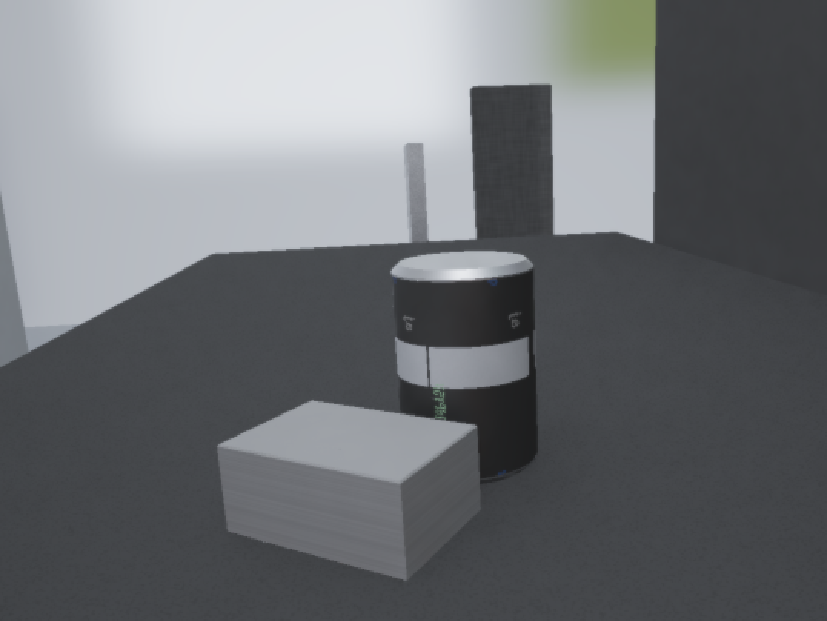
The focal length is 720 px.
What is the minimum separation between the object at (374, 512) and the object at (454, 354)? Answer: 1.5 centimetres.
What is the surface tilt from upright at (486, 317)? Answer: 0 degrees.
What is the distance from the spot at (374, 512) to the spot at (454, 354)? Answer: 9.1 centimetres.
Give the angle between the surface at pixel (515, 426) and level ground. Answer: 90 degrees.
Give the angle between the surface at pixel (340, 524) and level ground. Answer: 90 degrees.
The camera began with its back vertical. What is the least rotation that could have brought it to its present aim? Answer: 12 degrees.
